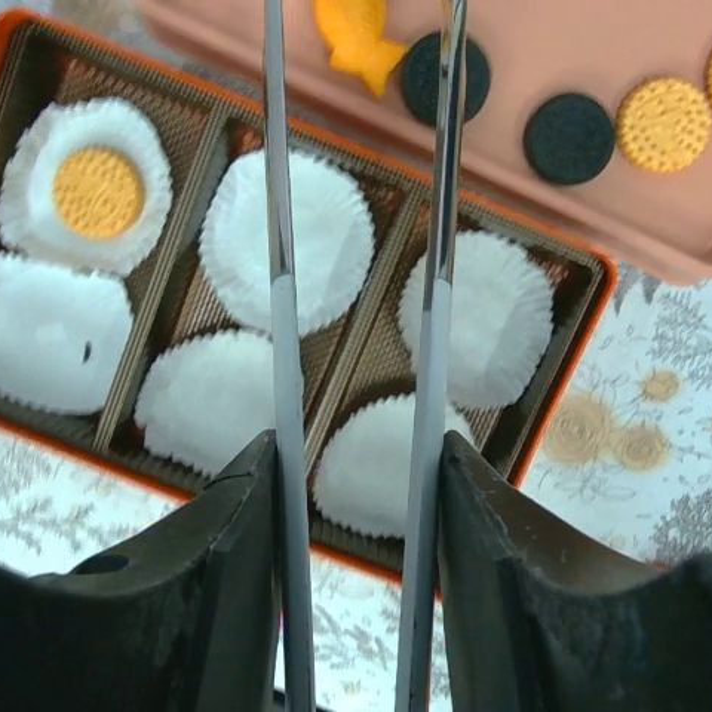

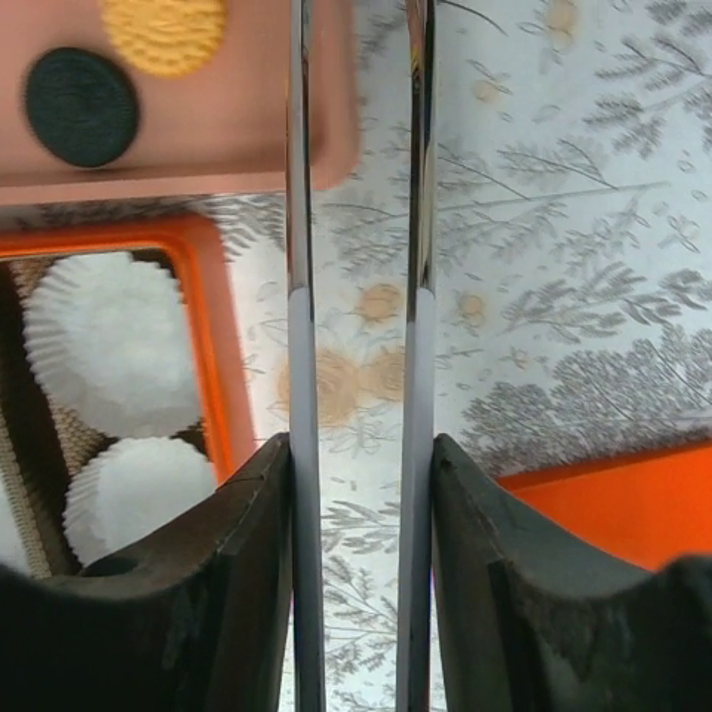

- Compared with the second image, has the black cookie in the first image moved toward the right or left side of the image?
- Right.
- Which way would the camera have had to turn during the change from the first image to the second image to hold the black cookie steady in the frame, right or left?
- Left.
